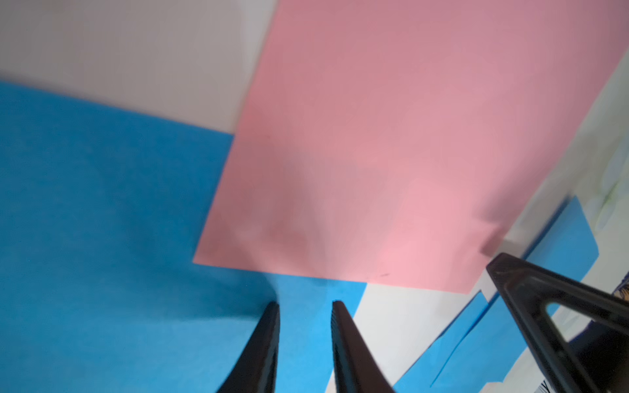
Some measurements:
left or right to line up w/ the pink sheet at (416, 109)? Format: JSON
Answer:
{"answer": "right"}
I need to line up with the half-hidden bright blue paper sheet at (119, 318). How far sideways in inches? Format: JSON Positive means right.
Answer:
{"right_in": -2.5}
Using the camera on my hand, how far up or down is the pink sheet at (416, 109) from where I point in inches? Format: JSON Use signs: + is up.
Answer:
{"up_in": 3.0}
How far ahead of your fingertips is the pink sheet at (416, 109), counting only the way the gripper faces in inches? Format: JSON
Answer:
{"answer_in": 1.0}
Estimate depth: the half-hidden bright blue paper sheet at (119, 318). (Unit: inches) Format: JSON
Answer:
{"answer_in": 3.0}
